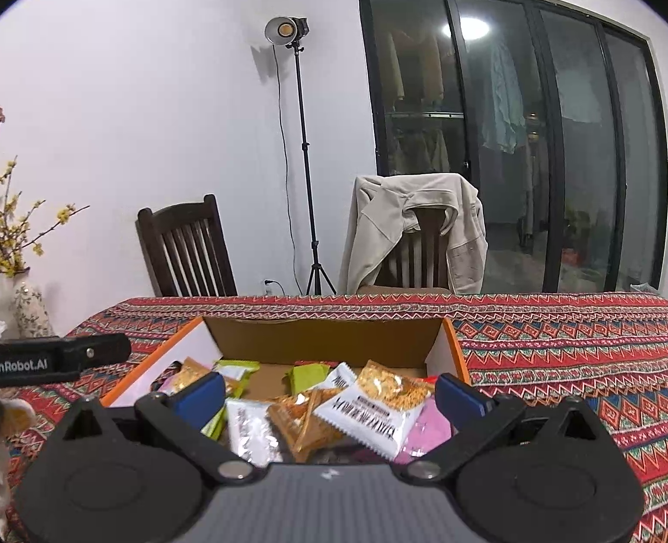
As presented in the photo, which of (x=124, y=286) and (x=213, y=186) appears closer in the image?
(x=124, y=286)

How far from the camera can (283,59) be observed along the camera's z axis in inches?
60.12

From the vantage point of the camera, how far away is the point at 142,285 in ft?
2.639

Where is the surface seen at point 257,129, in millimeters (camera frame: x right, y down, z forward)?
(-386, -729, 1494)

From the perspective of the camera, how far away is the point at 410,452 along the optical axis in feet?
0.633

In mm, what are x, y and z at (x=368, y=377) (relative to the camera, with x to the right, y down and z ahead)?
(25, 78, 227)

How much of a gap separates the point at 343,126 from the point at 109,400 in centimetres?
175.8

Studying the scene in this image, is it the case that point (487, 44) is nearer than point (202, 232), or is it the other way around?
point (202, 232)

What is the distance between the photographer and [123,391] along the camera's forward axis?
256 millimetres

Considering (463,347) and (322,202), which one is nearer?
(463,347)

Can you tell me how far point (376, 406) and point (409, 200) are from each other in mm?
1060

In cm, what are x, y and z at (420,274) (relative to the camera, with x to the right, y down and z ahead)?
(34.7, 1.0, 125.5)

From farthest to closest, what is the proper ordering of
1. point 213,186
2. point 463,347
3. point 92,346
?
1. point 213,186
2. point 463,347
3. point 92,346

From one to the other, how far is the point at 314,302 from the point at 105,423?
0.554m

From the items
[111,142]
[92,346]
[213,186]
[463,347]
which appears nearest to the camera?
[92,346]

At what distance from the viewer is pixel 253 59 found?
1443 mm

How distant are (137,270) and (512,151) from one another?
7.726ft

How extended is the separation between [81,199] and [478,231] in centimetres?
126.9

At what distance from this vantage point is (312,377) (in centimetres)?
32.9

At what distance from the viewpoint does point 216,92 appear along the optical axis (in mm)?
1151

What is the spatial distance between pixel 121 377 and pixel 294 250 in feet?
4.842

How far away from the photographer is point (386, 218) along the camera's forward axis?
3.923 feet

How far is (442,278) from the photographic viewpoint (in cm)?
122.3
